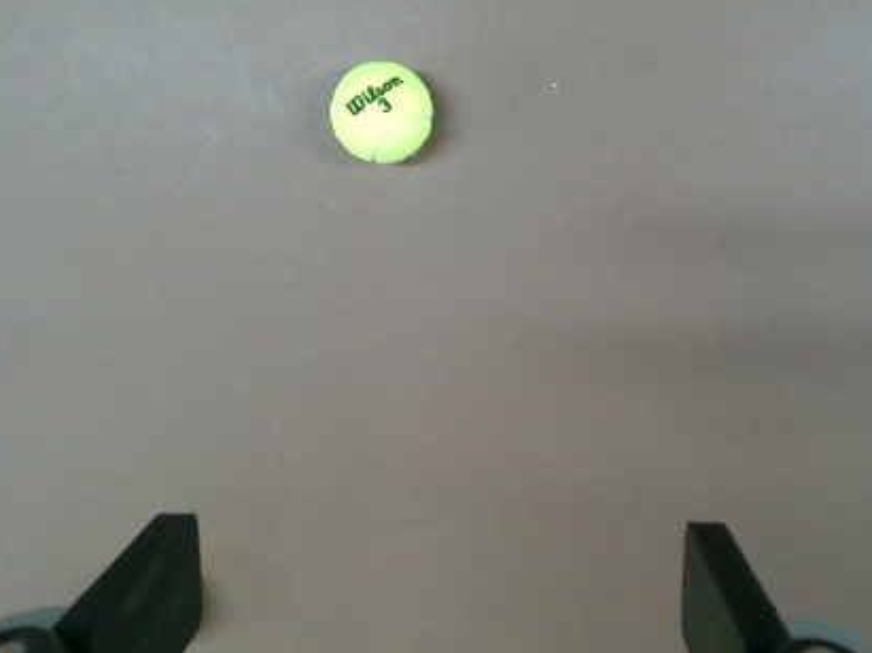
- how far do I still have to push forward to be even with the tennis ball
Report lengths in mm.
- 381mm from the fingertips.
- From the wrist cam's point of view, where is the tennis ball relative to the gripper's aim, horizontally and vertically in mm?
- Move 63mm to the left and 131mm up to align with the tennis ball.
